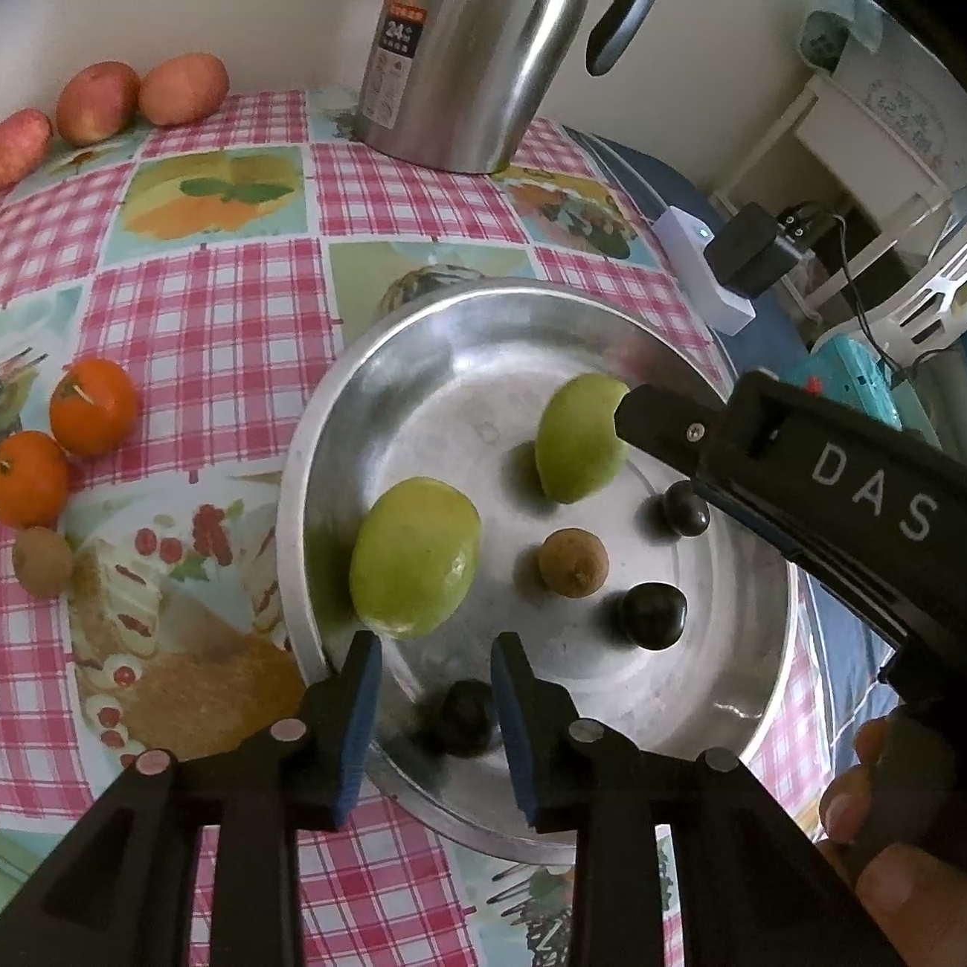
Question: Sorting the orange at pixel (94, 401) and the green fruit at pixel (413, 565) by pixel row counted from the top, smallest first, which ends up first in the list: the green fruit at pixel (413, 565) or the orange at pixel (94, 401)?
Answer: the orange

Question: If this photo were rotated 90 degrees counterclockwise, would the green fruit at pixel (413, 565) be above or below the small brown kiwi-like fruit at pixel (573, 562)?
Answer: below

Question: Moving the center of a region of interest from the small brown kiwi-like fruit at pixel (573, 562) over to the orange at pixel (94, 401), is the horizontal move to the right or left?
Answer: left

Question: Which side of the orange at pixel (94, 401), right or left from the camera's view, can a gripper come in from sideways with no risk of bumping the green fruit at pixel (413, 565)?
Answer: left

